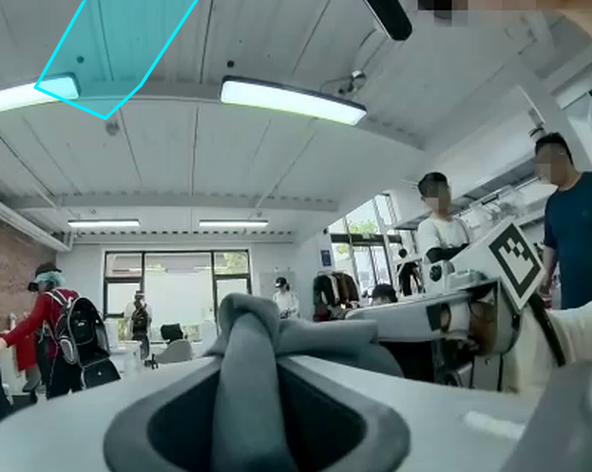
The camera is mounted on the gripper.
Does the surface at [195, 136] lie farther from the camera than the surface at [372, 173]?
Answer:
No
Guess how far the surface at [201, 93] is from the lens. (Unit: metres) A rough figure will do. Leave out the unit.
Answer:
1.5
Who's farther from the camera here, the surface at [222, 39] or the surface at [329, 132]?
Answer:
surface at [329, 132]
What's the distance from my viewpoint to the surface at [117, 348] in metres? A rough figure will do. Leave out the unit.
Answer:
1.5
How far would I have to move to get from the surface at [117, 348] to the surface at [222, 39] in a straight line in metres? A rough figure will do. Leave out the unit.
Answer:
2.8
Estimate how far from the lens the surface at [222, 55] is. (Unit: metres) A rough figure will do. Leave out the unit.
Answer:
1.3
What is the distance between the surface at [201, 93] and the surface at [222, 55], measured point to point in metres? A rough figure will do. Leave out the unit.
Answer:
0.3
